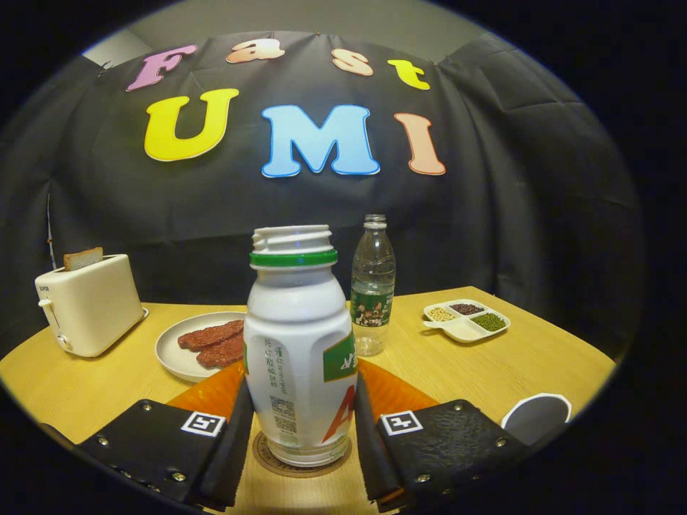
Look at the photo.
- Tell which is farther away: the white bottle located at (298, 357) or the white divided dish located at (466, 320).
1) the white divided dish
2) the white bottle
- 1
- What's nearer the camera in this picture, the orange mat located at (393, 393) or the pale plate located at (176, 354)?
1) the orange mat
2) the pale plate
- 1
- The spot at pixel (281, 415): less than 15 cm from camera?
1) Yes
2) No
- 1
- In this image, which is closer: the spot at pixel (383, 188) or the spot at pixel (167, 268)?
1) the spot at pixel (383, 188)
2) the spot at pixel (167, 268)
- 2
